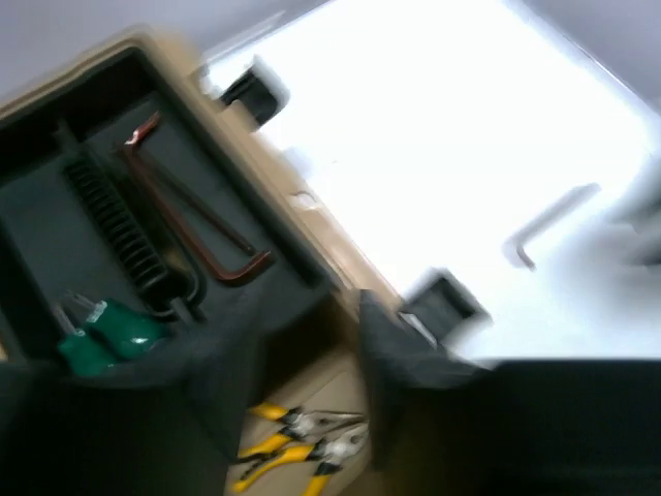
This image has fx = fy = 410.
[request] the reddish-brown L-shaped hex key at (146, 173) less than 10 cm from the end effector fingertips
Return JSON.
[reply] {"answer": false}
